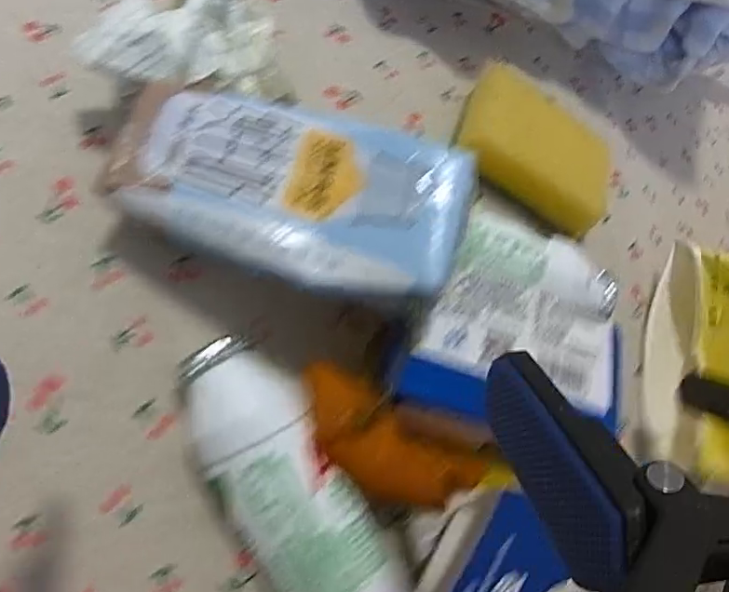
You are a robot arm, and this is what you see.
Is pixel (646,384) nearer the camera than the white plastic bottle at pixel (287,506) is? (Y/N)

N

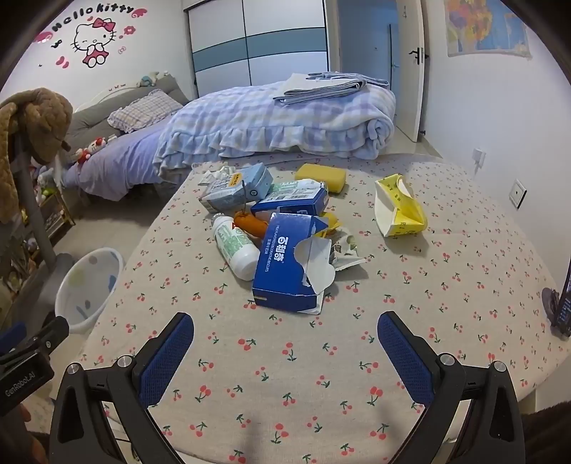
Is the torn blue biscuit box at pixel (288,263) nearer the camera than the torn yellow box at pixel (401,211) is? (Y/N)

Y

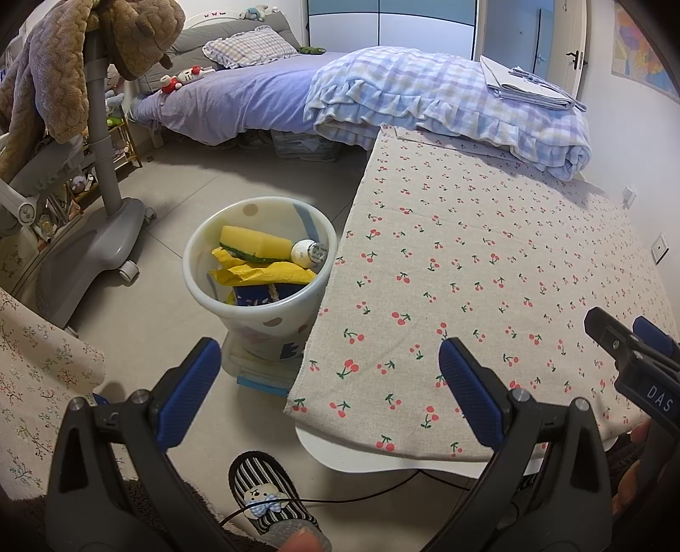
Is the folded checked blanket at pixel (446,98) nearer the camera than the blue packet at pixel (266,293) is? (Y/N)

N

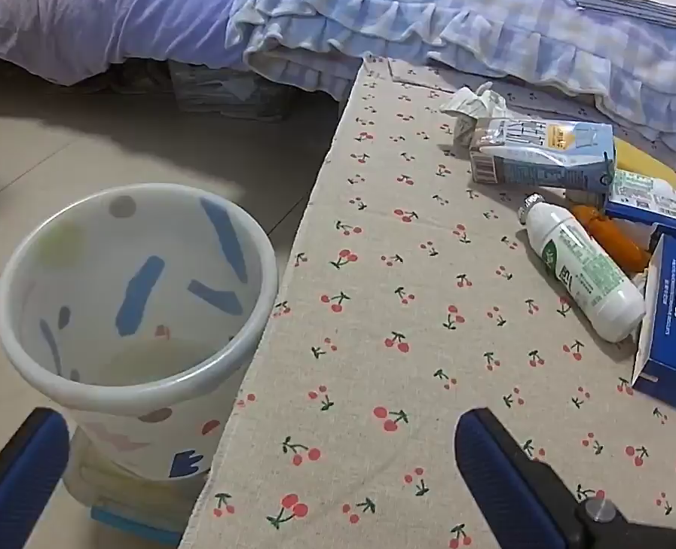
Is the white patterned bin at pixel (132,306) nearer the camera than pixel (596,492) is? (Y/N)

N

